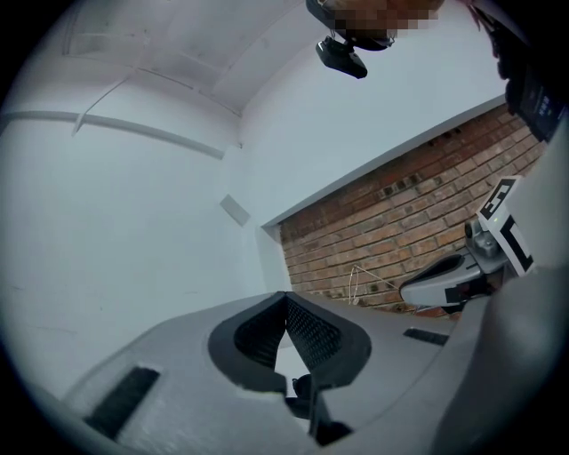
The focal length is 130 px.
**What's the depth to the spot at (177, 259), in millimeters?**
Approximately 585 mm

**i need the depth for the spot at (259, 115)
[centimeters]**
Approximately 111.3 cm

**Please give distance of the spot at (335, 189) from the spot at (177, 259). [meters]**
Approximately 0.902 m

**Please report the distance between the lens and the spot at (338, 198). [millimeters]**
Approximately 701 mm

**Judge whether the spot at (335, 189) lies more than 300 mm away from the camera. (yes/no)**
Yes

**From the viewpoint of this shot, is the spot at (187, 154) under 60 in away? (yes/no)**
Yes

